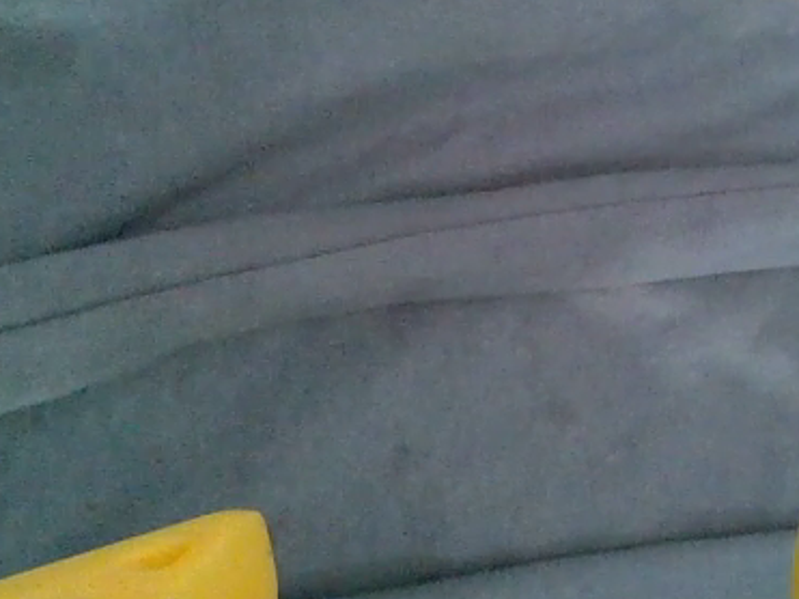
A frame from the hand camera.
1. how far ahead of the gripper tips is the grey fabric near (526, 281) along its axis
Estimated 0.109 m.
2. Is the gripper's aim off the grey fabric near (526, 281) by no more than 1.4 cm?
No.
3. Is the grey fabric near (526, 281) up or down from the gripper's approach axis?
Move down.
